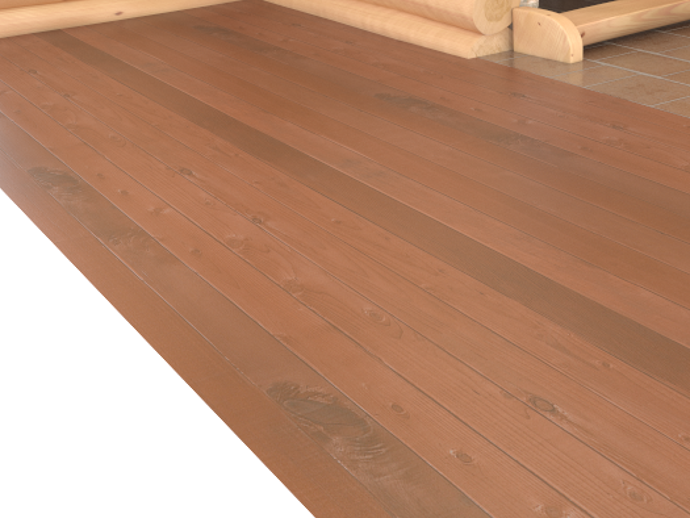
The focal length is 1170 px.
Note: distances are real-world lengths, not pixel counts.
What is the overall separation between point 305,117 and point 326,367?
2.80 meters

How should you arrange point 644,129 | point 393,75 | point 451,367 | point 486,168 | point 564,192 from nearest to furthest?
point 451,367, point 564,192, point 486,168, point 644,129, point 393,75

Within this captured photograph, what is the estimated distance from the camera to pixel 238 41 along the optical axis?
26.4ft

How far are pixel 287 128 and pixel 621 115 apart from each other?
5.56ft

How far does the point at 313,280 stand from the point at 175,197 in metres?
1.18

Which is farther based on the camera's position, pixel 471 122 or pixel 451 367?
pixel 471 122

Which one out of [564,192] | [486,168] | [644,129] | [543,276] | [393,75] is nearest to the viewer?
[543,276]

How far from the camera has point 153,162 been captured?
561cm

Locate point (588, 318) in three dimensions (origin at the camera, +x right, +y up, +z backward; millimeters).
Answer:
(782, -192, -3738)

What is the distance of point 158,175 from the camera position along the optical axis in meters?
5.42

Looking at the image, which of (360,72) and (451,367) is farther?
(360,72)

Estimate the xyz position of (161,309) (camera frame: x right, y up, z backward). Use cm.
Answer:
(-63, -17, -405)

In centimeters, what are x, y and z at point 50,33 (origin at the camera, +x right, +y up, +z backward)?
(-221, 170, -876)

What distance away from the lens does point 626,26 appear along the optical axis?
23.4 ft

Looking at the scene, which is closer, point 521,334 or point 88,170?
point 521,334

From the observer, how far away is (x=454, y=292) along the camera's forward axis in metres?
4.00

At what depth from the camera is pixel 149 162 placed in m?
5.61

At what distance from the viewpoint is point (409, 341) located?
369 cm

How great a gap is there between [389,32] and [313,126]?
2068mm

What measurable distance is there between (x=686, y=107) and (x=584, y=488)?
11.2 ft

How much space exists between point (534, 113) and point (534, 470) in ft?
10.6

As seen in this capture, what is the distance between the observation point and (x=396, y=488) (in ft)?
9.68

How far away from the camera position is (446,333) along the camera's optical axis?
3719 mm
